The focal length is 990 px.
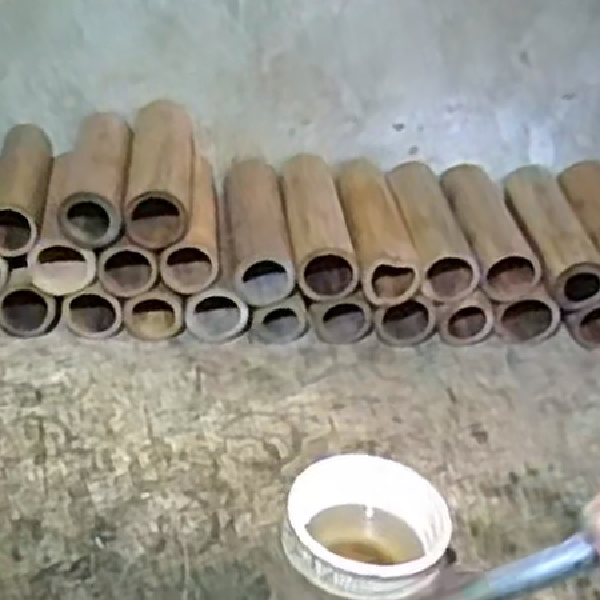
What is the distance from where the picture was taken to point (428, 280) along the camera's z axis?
0.917m

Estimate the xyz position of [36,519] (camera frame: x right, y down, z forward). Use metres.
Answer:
(-0.198, 0.165, 0.725)

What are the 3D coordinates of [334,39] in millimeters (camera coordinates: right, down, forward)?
(30, -243, 955)

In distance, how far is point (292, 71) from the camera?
971 mm

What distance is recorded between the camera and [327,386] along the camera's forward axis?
2.886 feet

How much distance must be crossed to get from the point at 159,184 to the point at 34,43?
21.2cm

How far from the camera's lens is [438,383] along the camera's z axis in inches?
35.22

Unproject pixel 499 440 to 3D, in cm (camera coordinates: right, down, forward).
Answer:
(16.3, 11.7, 83.2)

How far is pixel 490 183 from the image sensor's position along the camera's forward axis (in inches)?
40.87

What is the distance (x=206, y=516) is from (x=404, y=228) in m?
0.337

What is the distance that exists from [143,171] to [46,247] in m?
0.107

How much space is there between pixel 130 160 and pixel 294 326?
214 mm

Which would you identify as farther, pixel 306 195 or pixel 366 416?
pixel 306 195

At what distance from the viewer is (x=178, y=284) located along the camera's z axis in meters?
0.883

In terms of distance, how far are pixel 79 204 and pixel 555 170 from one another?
1.631 feet

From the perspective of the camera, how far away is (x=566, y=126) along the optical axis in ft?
3.371

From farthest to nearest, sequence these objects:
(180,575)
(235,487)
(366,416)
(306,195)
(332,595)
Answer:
1. (306,195)
2. (366,416)
3. (235,487)
4. (180,575)
5. (332,595)

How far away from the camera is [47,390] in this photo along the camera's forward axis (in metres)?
0.840

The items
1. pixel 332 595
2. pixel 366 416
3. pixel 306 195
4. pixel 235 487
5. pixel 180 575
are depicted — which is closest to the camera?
pixel 332 595

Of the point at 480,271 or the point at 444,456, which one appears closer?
the point at 444,456

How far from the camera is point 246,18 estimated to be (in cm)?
93.7

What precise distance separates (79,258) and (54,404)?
0.439 feet

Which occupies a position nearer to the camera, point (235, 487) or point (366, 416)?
point (235, 487)
